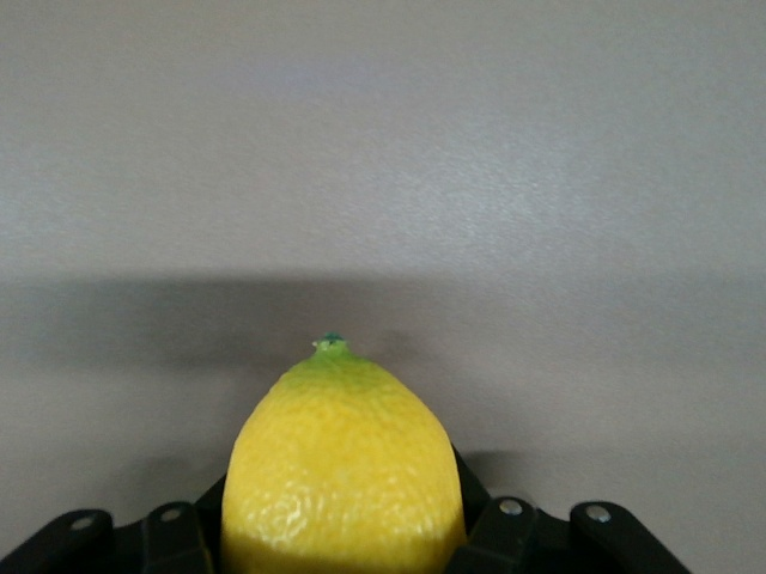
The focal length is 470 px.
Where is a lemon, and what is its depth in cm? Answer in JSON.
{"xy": [344, 483], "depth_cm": 9.5}
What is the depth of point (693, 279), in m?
0.14
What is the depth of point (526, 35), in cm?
13.9
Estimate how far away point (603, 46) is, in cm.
14.0
